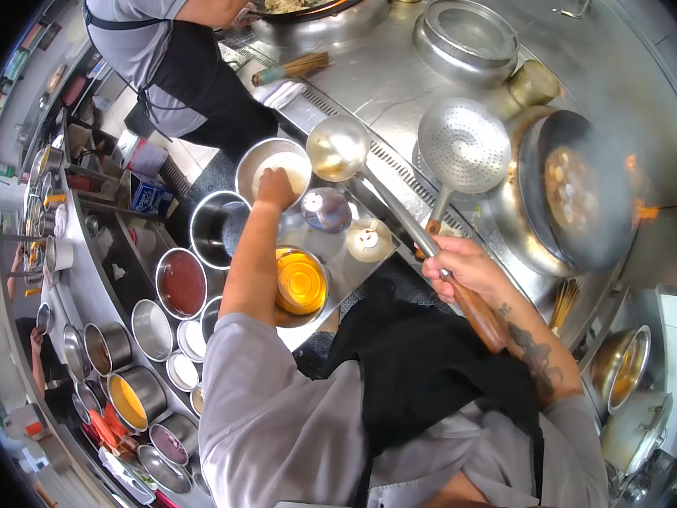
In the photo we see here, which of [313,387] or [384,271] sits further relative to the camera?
[384,271]

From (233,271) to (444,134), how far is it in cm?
61.0

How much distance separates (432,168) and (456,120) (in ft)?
0.565

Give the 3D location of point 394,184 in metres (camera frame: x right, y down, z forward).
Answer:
(0.148, -0.188, 0.673)

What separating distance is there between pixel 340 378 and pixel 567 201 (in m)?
0.729

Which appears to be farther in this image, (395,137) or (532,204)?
(395,137)

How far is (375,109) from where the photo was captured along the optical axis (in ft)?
2.222

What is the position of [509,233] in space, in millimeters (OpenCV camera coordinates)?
(483, -61, 621)

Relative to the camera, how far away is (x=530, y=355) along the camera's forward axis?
0.262m

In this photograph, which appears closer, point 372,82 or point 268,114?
point 372,82

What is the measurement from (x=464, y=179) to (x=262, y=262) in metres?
0.532

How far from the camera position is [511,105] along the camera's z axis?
617mm

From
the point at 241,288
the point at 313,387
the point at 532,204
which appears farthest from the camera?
the point at 532,204

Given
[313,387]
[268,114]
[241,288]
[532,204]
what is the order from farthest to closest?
1. [268,114]
2. [532,204]
3. [241,288]
4. [313,387]

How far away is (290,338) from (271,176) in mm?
405

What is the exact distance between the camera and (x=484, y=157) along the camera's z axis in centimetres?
59.1

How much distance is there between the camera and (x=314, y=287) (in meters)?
0.648

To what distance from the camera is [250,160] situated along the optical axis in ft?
1.835

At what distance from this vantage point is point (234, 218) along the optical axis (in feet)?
2.090

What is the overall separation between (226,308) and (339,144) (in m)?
0.402

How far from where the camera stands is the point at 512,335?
0.914 feet

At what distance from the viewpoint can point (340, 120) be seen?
0.520 metres

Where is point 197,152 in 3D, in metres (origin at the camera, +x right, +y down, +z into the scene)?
(-0.967, -0.693, 1.487)
